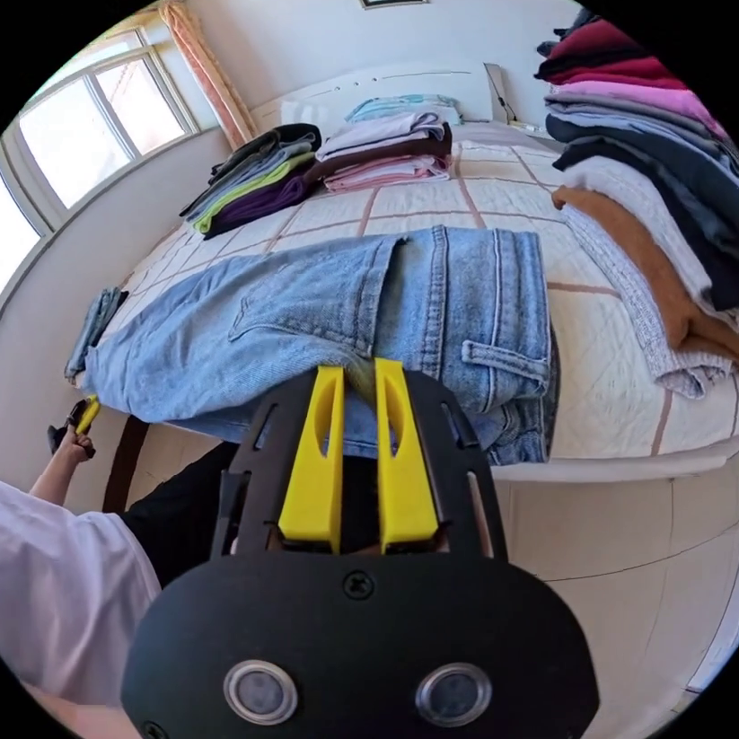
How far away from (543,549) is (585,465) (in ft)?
2.127

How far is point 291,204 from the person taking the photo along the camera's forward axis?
63.9 centimetres

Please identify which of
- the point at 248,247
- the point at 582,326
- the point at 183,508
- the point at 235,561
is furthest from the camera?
the point at 248,247

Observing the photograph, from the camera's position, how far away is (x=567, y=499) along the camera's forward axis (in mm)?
635

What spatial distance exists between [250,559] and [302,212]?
723 millimetres

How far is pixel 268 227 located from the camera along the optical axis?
59.0 cm

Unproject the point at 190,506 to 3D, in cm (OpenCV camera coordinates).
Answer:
(-34.3, 25.3, 36.0)

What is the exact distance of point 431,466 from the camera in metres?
0.073

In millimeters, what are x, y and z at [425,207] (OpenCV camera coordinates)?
(111, -324, 446)

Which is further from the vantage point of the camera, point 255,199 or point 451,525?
point 255,199

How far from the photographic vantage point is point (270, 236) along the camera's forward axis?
0.539m

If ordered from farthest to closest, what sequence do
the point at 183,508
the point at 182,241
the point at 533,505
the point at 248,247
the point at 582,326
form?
the point at 182,241, the point at 533,505, the point at 248,247, the point at 183,508, the point at 582,326

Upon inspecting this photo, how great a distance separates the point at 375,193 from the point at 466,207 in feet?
0.802

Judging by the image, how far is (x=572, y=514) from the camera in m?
0.605

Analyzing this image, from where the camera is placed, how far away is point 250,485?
2.52 inches

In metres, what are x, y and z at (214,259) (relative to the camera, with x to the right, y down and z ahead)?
(-0.411, -0.304, 0.572)

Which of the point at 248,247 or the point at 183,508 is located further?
the point at 248,247

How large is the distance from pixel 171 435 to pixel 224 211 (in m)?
1.279

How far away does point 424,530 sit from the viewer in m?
0.057

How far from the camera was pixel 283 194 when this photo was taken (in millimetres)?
619

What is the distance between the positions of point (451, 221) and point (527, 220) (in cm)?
14.5

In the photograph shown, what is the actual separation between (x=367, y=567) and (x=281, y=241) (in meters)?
0.594

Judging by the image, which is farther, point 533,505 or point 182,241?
point 182,241
